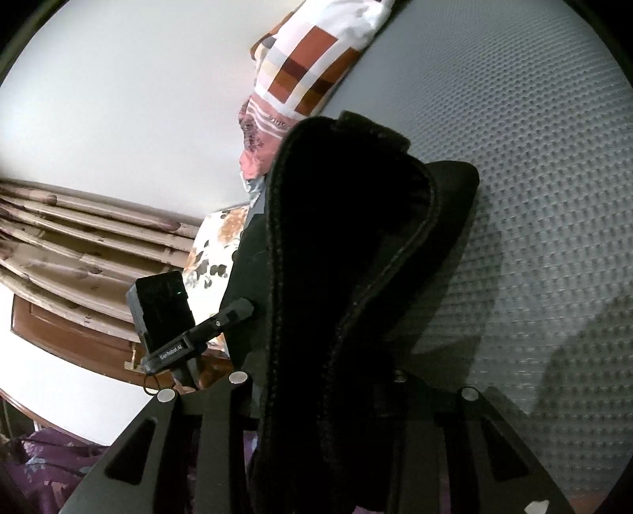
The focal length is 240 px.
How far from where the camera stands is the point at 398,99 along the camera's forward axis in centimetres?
19.3

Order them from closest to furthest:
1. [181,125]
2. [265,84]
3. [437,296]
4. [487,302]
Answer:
[487,302]
[437,296]
[265,84]
[181,125]

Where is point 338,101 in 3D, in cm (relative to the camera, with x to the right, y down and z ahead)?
(3.9, -25.6, 31.4)

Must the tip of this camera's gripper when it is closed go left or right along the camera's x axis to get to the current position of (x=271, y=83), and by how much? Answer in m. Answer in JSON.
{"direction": "left", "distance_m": 0.074}

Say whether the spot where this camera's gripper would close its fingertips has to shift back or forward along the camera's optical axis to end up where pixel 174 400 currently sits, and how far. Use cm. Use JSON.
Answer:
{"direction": "back", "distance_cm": 6.2}

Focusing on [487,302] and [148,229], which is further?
[148,229]

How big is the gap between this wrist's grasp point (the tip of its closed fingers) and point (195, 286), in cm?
91.7

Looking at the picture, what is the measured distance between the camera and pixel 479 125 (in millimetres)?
110

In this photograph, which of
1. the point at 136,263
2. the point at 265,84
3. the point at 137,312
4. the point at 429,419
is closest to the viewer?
the point at 429,419

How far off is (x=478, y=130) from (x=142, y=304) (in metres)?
0.322

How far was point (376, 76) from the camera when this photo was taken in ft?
0.775

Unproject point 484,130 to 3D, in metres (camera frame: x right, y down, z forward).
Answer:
(0.106, -0.086, 0.106)

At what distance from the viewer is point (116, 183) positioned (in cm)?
83.8

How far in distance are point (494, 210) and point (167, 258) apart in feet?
4.379

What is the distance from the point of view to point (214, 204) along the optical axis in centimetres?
102.3

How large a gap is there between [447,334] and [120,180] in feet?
4.152

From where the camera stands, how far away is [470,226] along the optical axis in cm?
11.5

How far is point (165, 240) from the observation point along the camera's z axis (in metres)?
1.114

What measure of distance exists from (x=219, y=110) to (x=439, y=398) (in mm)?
762

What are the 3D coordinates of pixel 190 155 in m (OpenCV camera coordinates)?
(-0.436, -0.403, 0.729)

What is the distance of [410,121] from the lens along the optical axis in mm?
174

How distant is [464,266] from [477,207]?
0.034 m

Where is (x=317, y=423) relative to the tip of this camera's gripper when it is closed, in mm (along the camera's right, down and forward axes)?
(0, 19, -54)

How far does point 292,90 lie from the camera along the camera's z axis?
13.00 inches

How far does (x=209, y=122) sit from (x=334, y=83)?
1.540 ft

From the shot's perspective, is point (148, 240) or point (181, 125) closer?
point (181, 125)

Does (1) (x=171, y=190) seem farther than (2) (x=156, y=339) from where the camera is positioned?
Yes
